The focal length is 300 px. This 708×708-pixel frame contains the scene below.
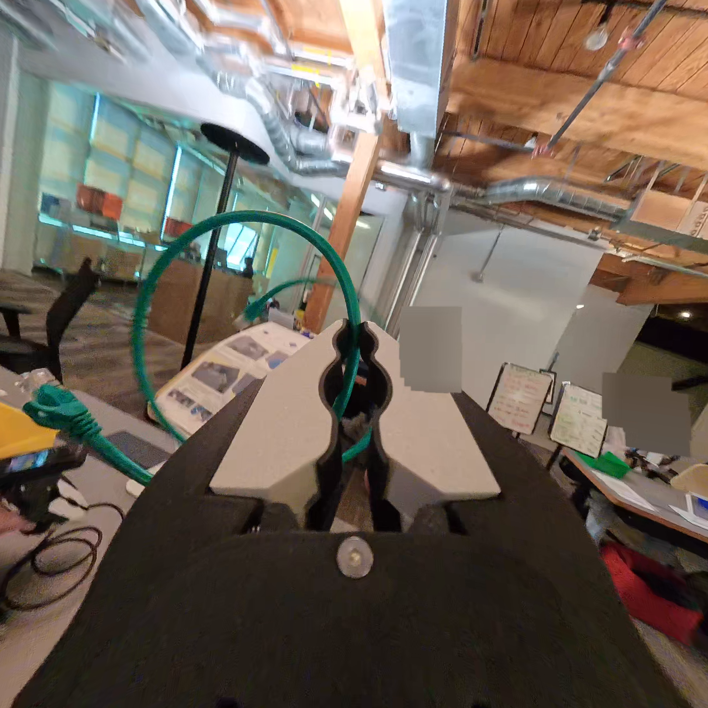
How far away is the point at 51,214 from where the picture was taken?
13.428 ft

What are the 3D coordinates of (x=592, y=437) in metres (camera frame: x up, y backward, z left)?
(-0.417, -1.489, -1.197)

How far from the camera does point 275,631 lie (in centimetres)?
4.2

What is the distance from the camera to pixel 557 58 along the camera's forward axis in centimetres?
226.0

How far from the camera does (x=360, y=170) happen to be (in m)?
2.72

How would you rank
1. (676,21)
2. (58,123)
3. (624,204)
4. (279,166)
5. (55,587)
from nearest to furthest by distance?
(55,587) < (676,21) < (624,204) < (279,166) < (58,123)

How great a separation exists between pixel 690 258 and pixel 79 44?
7692 millimetres

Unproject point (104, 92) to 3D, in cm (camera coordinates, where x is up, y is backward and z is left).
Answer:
(287.5, -326.0, 273.3)

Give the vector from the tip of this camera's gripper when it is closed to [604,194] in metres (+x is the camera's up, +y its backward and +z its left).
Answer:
(1.391, -2.467, -2.212)

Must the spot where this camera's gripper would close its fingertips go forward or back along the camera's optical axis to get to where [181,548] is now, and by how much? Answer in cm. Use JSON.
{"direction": "back", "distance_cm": 9.9}

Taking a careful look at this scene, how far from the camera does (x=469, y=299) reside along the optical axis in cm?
444.7

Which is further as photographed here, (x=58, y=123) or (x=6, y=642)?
(x=58, y=123)

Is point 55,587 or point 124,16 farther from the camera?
point 124,16

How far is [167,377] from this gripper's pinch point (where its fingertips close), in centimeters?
308.6

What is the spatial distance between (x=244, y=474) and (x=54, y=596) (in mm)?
683

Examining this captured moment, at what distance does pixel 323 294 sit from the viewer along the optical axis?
295.0 centimetres

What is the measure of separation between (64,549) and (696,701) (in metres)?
2.75

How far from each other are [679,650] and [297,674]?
3.04 meters

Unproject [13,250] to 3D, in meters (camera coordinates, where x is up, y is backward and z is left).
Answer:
(1.367, -3.940, 4.512)

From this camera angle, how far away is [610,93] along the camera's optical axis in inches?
90.06

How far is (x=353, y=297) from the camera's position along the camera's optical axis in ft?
0.46

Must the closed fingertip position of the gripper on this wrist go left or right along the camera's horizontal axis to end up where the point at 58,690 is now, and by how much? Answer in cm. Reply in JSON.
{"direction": "left", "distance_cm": 3.9}

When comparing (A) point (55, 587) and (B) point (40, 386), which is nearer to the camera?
(B) point (40, 386)

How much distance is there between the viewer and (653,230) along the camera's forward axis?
2582mm

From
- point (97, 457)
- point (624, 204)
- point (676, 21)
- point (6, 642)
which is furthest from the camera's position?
point (624, 204)

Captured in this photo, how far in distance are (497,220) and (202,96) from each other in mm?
3726

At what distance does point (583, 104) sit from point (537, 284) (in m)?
2.69
